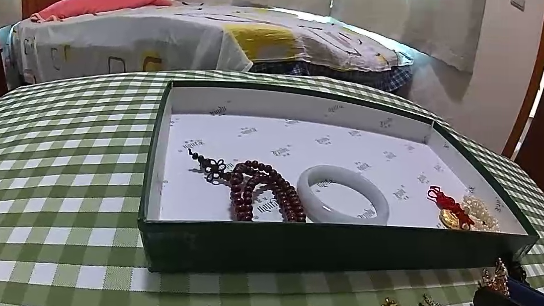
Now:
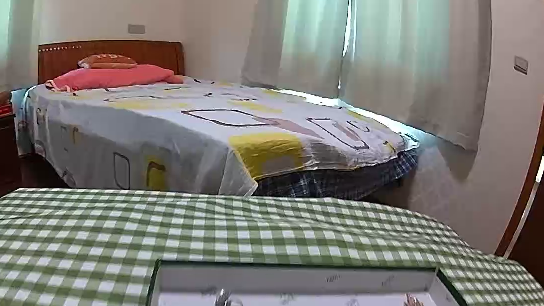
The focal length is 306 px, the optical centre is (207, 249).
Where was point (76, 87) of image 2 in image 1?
[63, 15]
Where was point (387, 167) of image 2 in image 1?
[380, 78]
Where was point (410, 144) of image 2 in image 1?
[404, 61]
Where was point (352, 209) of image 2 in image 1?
[346, 87]
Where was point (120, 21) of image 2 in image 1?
out of view
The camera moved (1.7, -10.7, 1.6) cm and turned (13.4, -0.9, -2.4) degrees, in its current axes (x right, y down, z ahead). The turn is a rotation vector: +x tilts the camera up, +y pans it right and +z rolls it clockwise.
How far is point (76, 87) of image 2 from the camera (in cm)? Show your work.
In image 1: (63, 15)
Lens distortion: too large to triangulate
Estimated depth ≈ 162.9 cm
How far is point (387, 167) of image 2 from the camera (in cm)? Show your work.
In image 1: (380, 78)
Lens distortion: too large to triangulate
Estimated depth ≈ 117.2 cm
